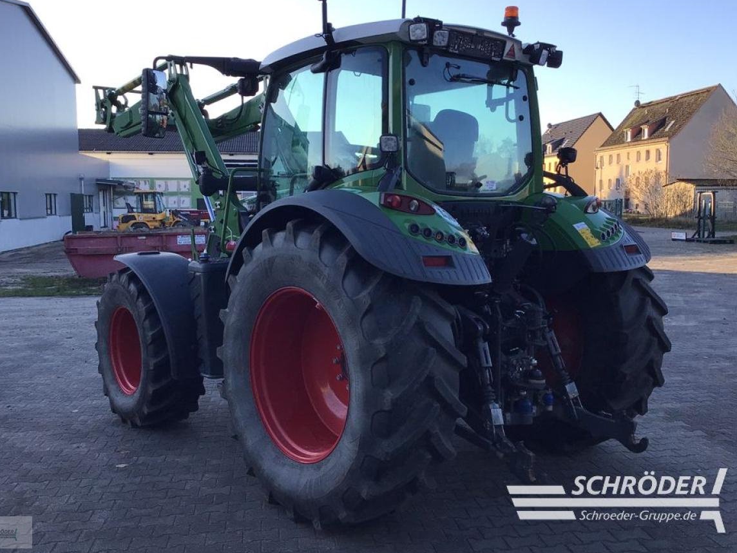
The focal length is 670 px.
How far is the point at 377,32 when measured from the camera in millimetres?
3648

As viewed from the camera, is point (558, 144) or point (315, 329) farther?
point (558, 144)

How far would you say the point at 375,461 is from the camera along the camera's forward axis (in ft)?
9.89

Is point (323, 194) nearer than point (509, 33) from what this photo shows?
Yes

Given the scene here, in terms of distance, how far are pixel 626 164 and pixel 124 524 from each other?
5670 cm

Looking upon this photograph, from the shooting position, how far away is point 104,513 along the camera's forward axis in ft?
12.1

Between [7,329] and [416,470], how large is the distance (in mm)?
8408

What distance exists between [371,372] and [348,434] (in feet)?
1.18

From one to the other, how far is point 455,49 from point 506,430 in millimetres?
2499

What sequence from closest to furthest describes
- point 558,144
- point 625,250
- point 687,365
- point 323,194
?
point 323,194, point 625,250, point 687,365, point 558,144

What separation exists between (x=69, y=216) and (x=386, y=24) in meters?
34.2

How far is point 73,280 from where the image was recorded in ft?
50.9

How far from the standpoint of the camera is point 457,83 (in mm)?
3964

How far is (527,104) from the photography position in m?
4.33

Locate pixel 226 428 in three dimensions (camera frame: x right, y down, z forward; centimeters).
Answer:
(-110, 118, 515)

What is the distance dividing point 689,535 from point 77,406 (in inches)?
187

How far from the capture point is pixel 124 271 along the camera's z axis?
529 centimetres

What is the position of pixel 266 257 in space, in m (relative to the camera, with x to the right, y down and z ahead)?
(-0.55, -0.10, 3.57)

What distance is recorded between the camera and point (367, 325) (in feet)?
9.87

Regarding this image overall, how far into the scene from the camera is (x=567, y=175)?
4773 millimetres

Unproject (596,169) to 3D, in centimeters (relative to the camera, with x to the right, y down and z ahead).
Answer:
(2045, -965, 6008)

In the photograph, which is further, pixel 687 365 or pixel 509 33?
pixel 687 365

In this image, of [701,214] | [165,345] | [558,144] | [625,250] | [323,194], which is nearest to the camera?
[323,194]
